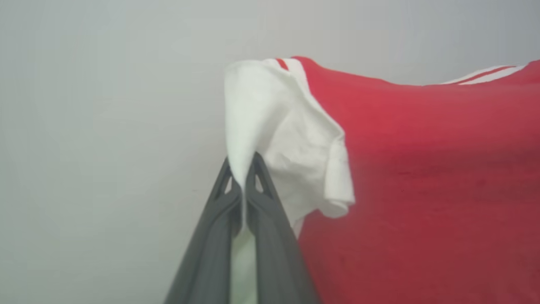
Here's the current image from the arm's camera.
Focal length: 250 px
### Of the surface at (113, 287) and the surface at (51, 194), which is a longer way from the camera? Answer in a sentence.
The farther one is the surface at (113, 287).

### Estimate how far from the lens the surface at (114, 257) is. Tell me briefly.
About 42.7 cm.

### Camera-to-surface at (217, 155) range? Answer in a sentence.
It's 40.2 cm away.

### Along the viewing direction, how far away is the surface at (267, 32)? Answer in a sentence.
I'd say 37.2 cm.

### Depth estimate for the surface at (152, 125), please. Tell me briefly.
About 36.1 cm from the camera.

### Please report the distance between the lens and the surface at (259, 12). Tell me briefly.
35.7 cm from the camera.

